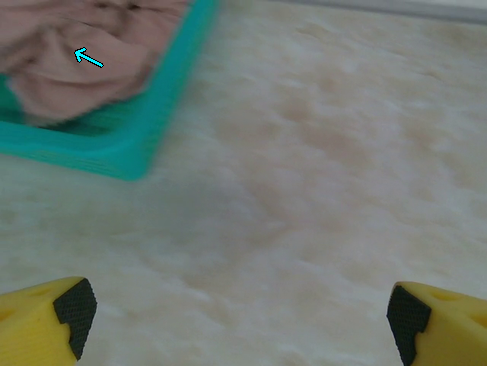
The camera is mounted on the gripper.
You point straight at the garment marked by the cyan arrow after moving 17.5 centimetres left and 6.0 centimetres up.
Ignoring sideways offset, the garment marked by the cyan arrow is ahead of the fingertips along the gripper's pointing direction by 27.4 centimetres.
